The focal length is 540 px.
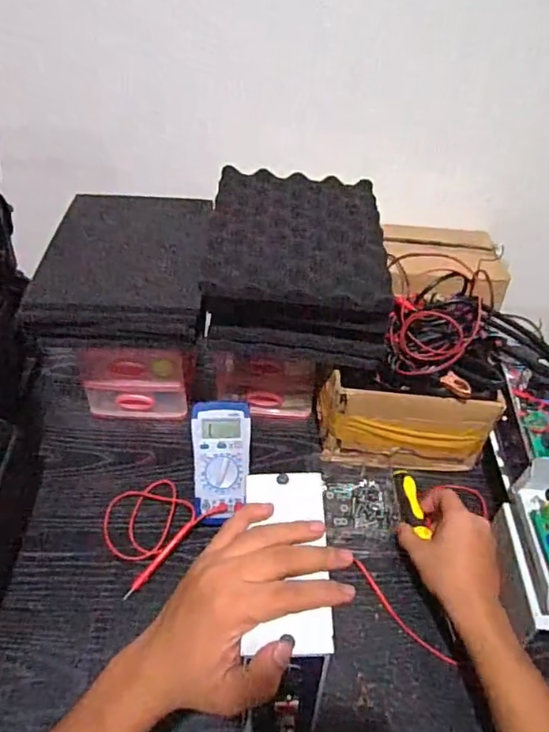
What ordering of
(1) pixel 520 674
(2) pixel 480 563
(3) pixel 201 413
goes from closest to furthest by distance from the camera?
(1) pixel 520 674, (2) pixel 480 563, (3) pixel 201 413

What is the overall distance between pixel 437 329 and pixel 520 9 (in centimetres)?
91.5

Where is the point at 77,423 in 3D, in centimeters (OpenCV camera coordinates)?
(-26.5, 8.1, 74.0)

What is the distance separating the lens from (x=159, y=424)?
73.3 cm

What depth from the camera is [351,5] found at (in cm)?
98.7

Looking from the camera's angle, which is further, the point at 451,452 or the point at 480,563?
the point at 451,452

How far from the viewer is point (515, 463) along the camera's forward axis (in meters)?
0.599

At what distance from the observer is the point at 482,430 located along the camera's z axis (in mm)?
631

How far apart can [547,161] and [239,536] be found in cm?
163.3

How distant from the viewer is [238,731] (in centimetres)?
46.8

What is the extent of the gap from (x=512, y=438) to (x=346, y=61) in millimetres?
809

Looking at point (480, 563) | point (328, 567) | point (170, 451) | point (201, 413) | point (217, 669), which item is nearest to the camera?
point (217, 669)

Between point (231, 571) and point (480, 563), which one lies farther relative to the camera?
point (480, 563)

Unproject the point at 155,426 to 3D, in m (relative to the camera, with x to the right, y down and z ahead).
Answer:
(-0.160, 0.085, 0.734)

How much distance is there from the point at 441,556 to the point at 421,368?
21.6cm

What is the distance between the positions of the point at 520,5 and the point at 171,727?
1397 mm

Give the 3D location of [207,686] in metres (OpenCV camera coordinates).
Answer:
(-0.043, 0.206, 0.333)

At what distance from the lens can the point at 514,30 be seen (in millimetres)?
1233

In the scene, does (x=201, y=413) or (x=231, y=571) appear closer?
(x=231, y=571)

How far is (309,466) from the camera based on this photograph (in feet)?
2.221

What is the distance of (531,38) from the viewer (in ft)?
4.196

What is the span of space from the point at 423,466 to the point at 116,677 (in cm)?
46.0

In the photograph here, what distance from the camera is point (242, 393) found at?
2.446 feet
